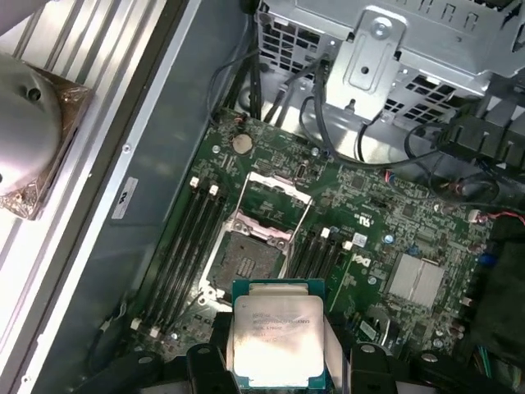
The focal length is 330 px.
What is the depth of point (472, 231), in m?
0.325
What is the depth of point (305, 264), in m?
0.321
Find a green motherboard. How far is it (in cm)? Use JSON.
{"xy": [392, 254], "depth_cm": 32.4}
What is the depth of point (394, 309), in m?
0.320
